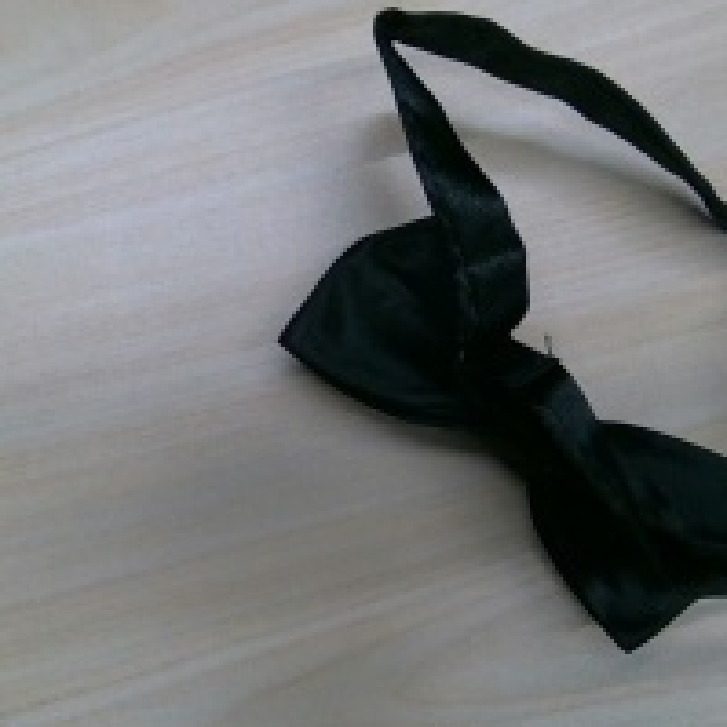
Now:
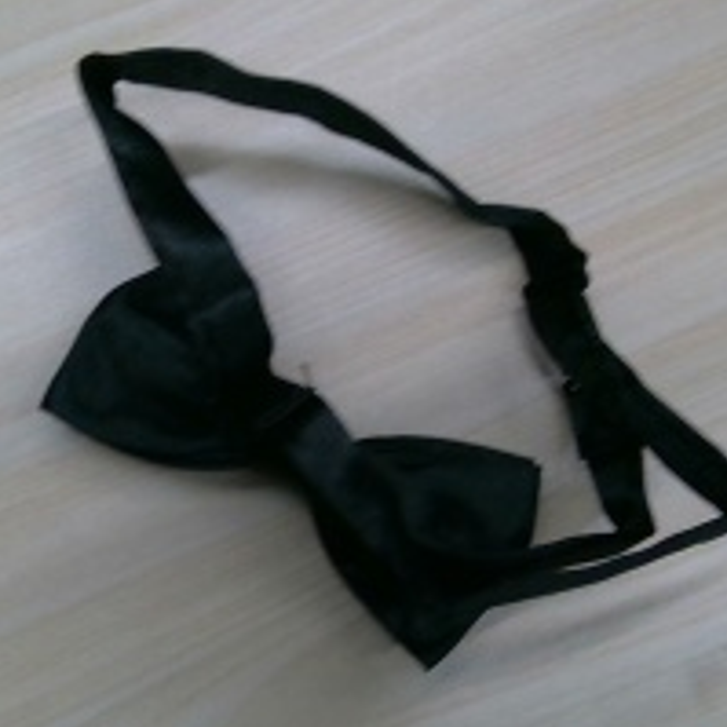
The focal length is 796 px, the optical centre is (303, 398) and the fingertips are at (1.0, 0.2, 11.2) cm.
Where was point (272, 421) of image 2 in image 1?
[521, 383]
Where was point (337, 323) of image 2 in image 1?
[566, 305]
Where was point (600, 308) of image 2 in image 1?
out of view
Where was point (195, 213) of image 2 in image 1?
[472, 172]
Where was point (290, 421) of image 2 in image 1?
[536, 386]
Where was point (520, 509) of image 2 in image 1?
out of view
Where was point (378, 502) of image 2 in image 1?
[614, 475]
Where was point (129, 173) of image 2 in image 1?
[413, 126]
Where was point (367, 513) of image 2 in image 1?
[608, 482]
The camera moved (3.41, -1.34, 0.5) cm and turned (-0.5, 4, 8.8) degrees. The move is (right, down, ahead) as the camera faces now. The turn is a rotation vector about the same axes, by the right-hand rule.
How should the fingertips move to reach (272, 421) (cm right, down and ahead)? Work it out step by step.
Match in image 1: (521, 383)
Lens distortion: small
Corrected for the turn = (521, 383) rotated by (0.5, -4, -8.8) degrees = (457, 348)
Disparity in x = 457 − 272 = 185 px
Pixels from centre = 457 − 303 = 154 px
Depth = (focal length × move right − pixels from centre × move ahead) / disparity = (796 × 3.41 − 154 × 0.5) / 185 = (2714.36 − 77) / 185 = 2637.36 / 185 = 14.3 cm
Right of the camera = (x − centre x) × depth / focal length = (272 − 303) × 14.3 / 796 = -0.6 cm
Down from the camera = (y − centre y) × depth / focal length = (421 − 398) × 14.3 / 796 = 0.4 cm
Offset = (right, down, depth) − fingertips = (-0.6, 0.4, 14.3) − (1.0, 0.2, 11.2) = (-1.6, 0.2, 3.1) cm
Between the fingers? no
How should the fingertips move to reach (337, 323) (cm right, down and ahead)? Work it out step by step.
Match in image 1: (566, 305)
Lens distortion: small
Corrected for the turn = (566, 305) rotated by (0.5, -4, -8.8) degrees = (489, 266)
Disparity in x = 489 − 337 = 152 px
Pixels from centre = 489 − 303 = 186 px
Depth = (focal length × move right − pixels from centre × move ahead) / disparity = (796 × 3.41 − 186 × 0.5) / 152 = (2714.36 − 93) / 152 = 2621.36 / 152 = 17.2 cm
Right of the camera = (x − centre x) × depth / focal length = (337 − 303) × 17.2 / 796 = 0.7 cm
Down from the camera = (y − centre y) × depth / focal length = (323 − 398) × 17.2 / 796 = -1.6 cm
Offset = (right, down, depth) − fingertips = (0.7, -1.6, 17.2) − (1.0, 0.2, 11.2) = (-0.3, -1.8, 6.0) cm
Between the fingers? no
